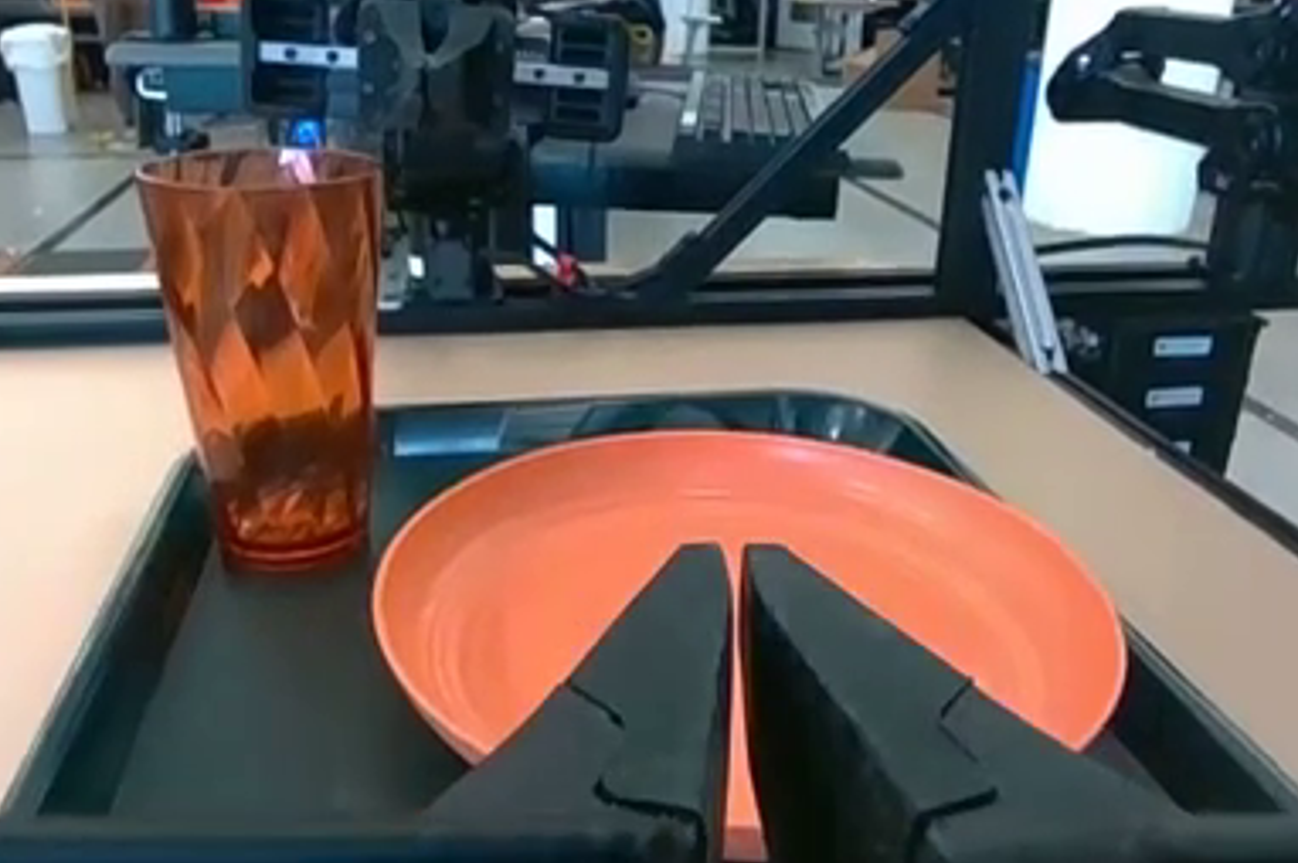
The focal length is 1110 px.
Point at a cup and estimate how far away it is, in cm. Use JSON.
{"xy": [266, 215], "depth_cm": 38.1}
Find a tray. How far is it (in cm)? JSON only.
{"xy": [236, 721], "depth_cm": 35.4}
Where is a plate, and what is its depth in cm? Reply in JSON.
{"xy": [514, 569], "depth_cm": 41.4}
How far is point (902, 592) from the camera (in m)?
0.410
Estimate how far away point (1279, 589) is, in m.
0.441
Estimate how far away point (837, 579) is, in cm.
41.7
